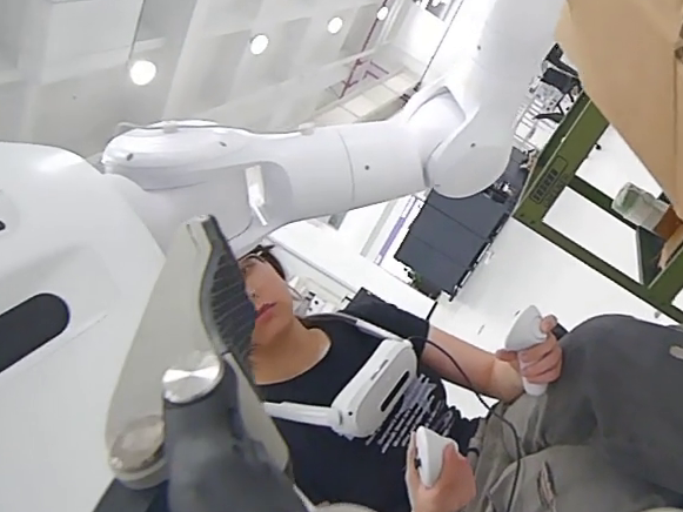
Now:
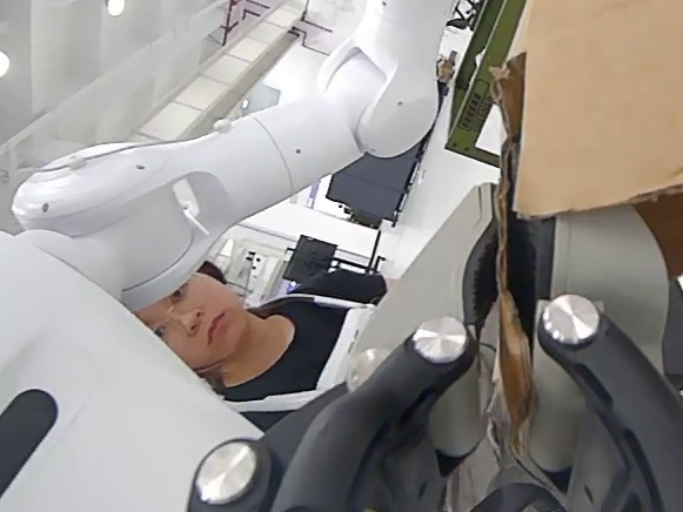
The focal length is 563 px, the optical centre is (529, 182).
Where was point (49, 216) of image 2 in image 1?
[131, 165]
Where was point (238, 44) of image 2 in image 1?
[353, 99]
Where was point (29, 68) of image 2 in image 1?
[170, 83]
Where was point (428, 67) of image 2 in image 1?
[507, 117]
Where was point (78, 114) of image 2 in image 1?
hidden
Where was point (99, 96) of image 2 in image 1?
[221, 119]
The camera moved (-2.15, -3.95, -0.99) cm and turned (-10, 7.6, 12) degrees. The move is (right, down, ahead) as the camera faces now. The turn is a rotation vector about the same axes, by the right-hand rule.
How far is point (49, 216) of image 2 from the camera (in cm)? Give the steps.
Match in image 1: (131, 165)
Lens distortion: too large to triangulate
Depth by eye ≈ 41.1 cm
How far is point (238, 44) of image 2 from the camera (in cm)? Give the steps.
Match in image 1: (353, 99)
Lens distortion: small
Corrected for the turn = (353, 99) rotated by (10, -7.6, -12) degrees = (233, 39)
Parallax in x = 233 − 238 = -5 px, too small to triangulate
Depth by eye ≈ 637.2 cm
